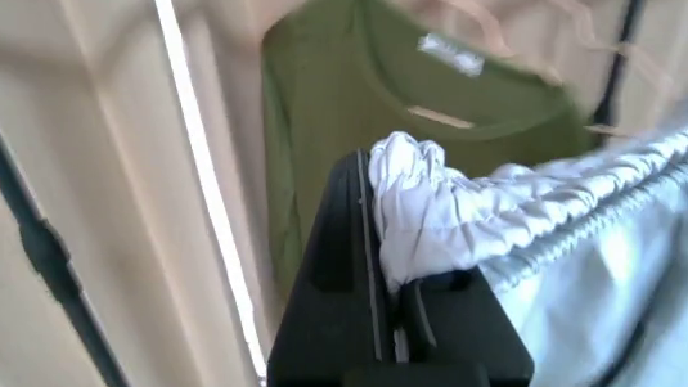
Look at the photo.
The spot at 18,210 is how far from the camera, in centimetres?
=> Depth: 39.7 cm.
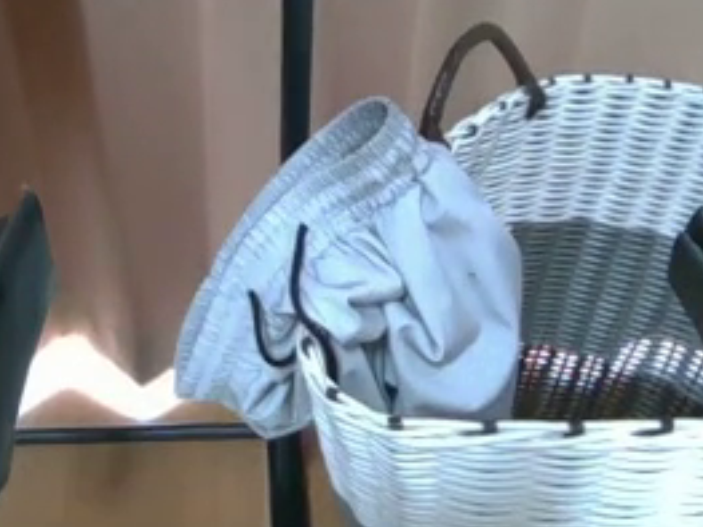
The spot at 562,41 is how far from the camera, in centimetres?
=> Depth: 91.0 cm.
